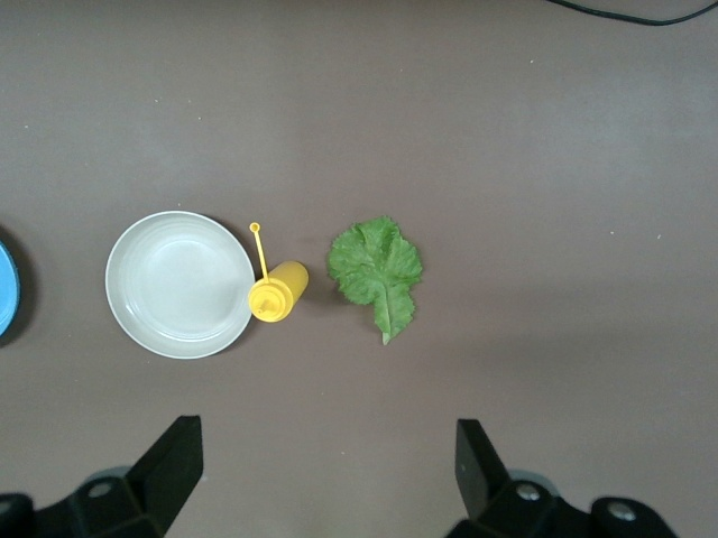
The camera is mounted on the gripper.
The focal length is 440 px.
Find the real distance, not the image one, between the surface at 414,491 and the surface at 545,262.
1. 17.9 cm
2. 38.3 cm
2
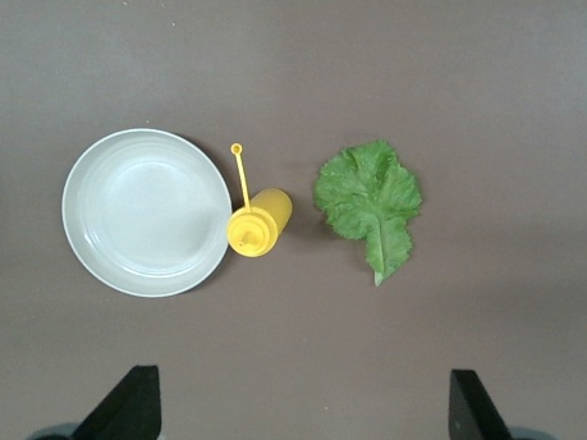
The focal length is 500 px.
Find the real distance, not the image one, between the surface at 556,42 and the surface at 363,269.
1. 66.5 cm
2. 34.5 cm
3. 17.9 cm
2
